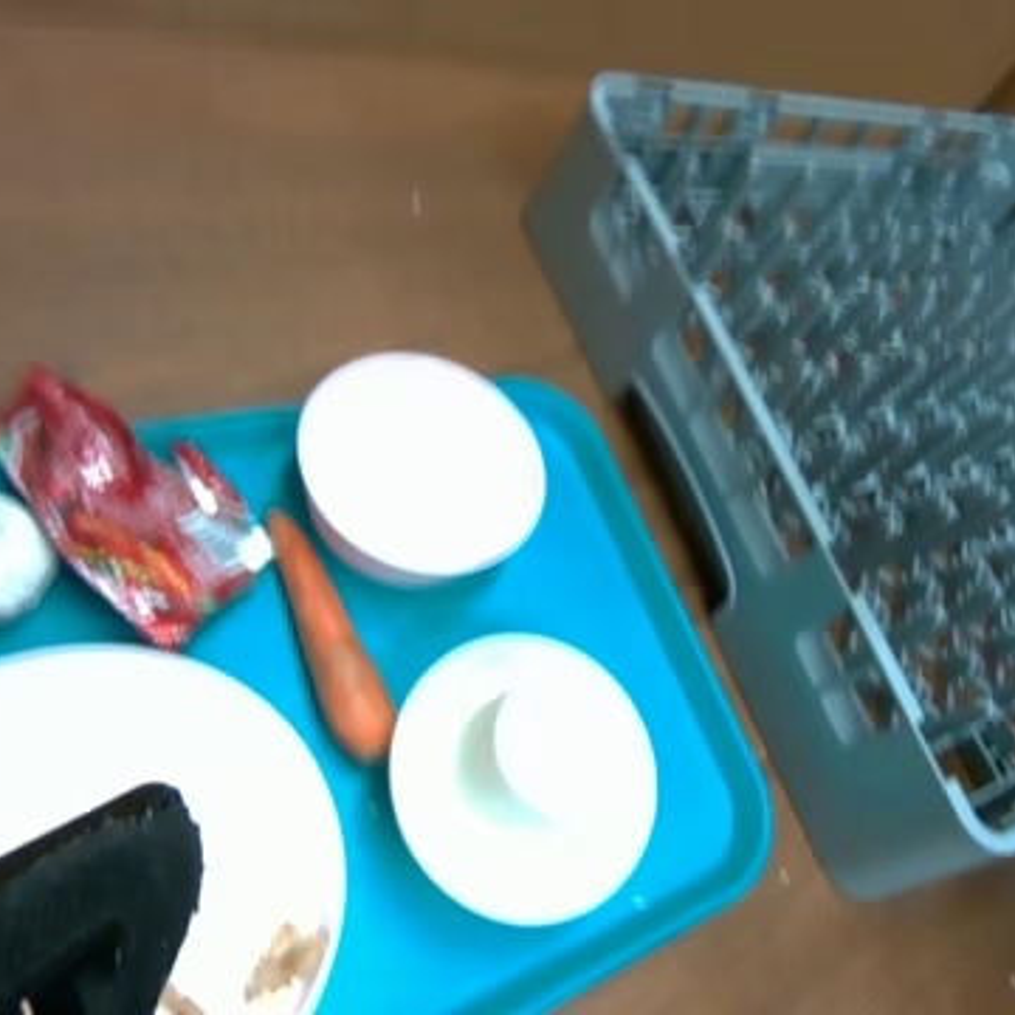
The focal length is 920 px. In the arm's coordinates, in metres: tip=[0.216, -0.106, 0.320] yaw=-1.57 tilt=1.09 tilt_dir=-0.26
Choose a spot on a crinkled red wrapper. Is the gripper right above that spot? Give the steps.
Crinkled red wrapper: at (145, 520)
Spot straight below the gripper: below the picture
Offset right in the picture ≈ -0.086 m
Offset up in the picture ≈ 0.186 m
Picture right, in the arm's axes = (cos(yaw), sin(yaw)) = (cos(-1.57), sin(-1.57)) = (0.001, -1.000)
Picture up, in the arm's axes = (-sin(yaw), cos(yaw)) = (1.000, 0.001)
Move = offset right · picture right + offset up · picture up = -0.086 · (0.001, -1.000) + 0.186 · (1.000, 0.001) = (0.186, 0.086) m
Target = tip + move = (0.216, -0.106) + (0.186, 0.086) = (0.402, -0.020) m
Distance to move = √(0.186² + 0.086²) = 0.205 m
Lined up (within 0.02 m)? 0.205 ≥ 0.02, so no
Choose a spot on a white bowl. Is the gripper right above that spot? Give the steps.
White bowl: at (421, 460)
Spot straight below the gripper: below the picture
Offset right in the picture ≈ 0.026 m
Offset up in the picture ≈ 0.250 m
Picture right, in the arm's axes = (cos(yaw), sin(yaw)) = (cos(-1.57), sin(-1.57)) = (0.001, -1.000)
Picture up, in the arm's axes = (-sin(yaw), cos(yaw)) = (1.000, 0.001)
Move = offset right · picture right + offset up · picture up = 0.026 · (0.001, -1.000) + 0.250 · (1.000, 0.001) = (0.250, -0.026) m
Target = tip + move = (0.216, -0.106) + (0.250, -0.026) = (0.466, -0.132) m
Distance to move = √(0.250² + (-0.026)²) = 0.251 m
Lined up (within 0.02 m)? 0.251 ≥ 0.02, so no
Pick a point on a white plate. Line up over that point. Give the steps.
White plate: at (528, 788)
Spot straight below the gripper: below the picture
Offset right in the picture ≈ 0.074 m
Offset up in the picture ≈ 0.075 m
Picture right, in the arm's axes = (cos(yaw), sin(yaw)) = (cos(-1.57), sin(-1.57)) = (0.001, -1.000)
Picture up, in the arm's axes = (-sin(yaw), cos(yaw)) = (1.000, 0.001)
Move = offset right · picture right + offset up · picture up = 0.074 · (0.001, -1.000) + 0.075 · (1.000, 0.001) = (0.075, -0.074) m
Target = tip + move = (0.216, -0.106) + (0.075, -0.074) = (0.291, -0.180) m
Distance to move = √(0.075² + (-0.074)²) = 0.105 m
Lined up already (within 0.02 m)? 0.105 ≥ 0.02, so no
